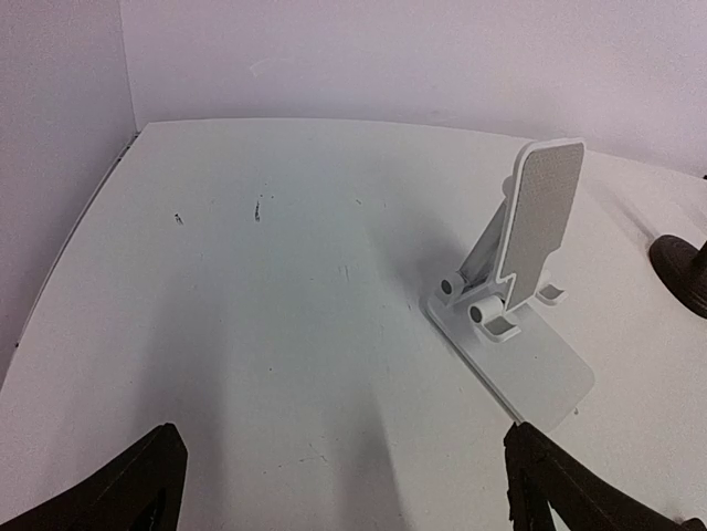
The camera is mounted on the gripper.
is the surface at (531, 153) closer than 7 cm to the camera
no
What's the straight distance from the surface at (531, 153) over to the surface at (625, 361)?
18.5 cm
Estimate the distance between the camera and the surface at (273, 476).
15.2 cm
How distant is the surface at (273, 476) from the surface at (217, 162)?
28.7 cm
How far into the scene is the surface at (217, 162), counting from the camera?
34.4 cm
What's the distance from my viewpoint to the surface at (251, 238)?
26.8 cm
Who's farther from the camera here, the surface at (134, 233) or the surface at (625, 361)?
the surface at (134, 233)
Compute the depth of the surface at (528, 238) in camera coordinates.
16.7 cm
